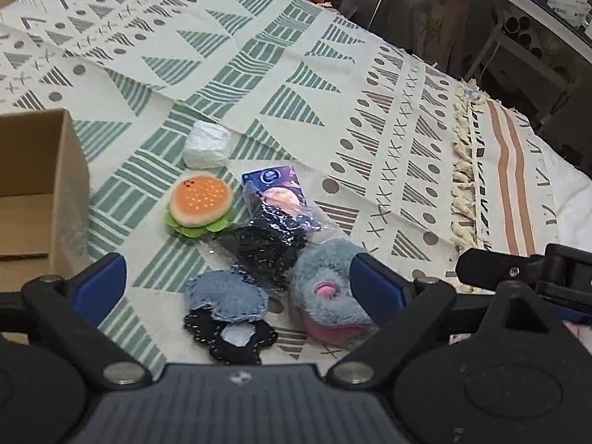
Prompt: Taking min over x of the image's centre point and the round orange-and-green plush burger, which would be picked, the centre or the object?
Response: the object

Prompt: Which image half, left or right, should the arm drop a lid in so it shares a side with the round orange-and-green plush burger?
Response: left

